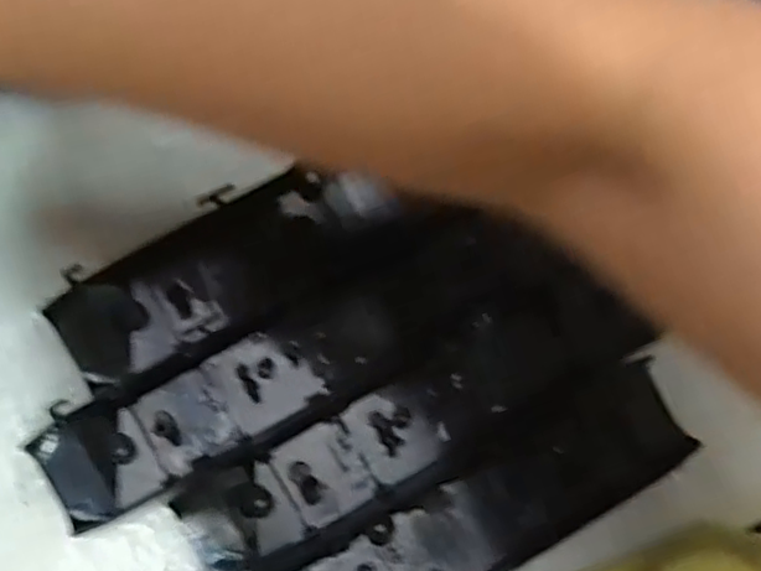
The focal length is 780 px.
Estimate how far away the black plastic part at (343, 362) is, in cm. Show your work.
Edges: (76, 530), (553, 246)
Actual span: about 25.2 cm
Span in the image = sqrt((553 - 76)^2 + (530 - 246)^2) = 555 px
Depth = focal length * actual span / span in the image = 780 * 25.2 / 555 = 35.4 cm
